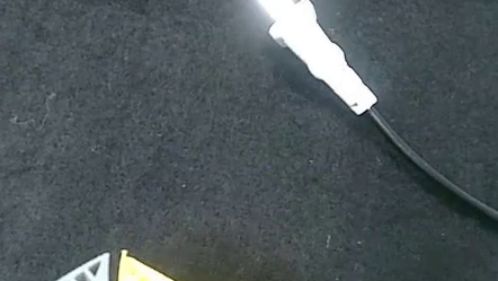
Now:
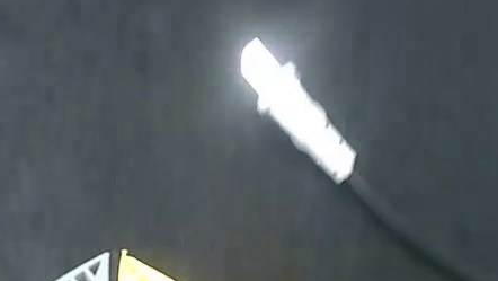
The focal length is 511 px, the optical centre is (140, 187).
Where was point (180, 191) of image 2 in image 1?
[186, 134]
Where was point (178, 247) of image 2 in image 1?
[184, 194]
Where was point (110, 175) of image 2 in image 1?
[109, 118]
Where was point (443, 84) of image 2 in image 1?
[473, 9]
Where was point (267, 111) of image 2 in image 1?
[280, 40]
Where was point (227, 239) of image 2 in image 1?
[236, 185]
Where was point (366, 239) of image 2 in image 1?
[388, 181]
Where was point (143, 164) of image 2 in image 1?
[145, 105]
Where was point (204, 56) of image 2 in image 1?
out of view
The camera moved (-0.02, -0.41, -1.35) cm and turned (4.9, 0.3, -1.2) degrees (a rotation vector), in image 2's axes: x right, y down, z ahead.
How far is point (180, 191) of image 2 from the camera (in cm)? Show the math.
Same point in image 1: (186, 134)
Lens distortion: small
Corrected for the turn = (186, 134) rotated by (-4.9, -0.3, 1.2) degrees = (184, 179)
Disparity in y = 179 - 191 = -12 px
Pixels from centre = 179 - 187 = -8 px
Depth = (focal length * move down - pixels from centre * move ahead) / disparity = (511 * (-0.41) - (-8) * (-1.35)) / (-12) = (-209.51 - 10.8) / (-12) = -220.31 / (-12) = 18.4 cm
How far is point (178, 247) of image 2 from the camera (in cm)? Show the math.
Same point in image 1: (184, 194)
Lens distortion: small
Corrected for the turn = (184, 194) rotated by (-4.9, -0.3, 1.2) degrees = (181, 239)
Disparity in y = 239 - 247 = -8 px, too small to triangulate
Estimated depth ~ 17.6 cm
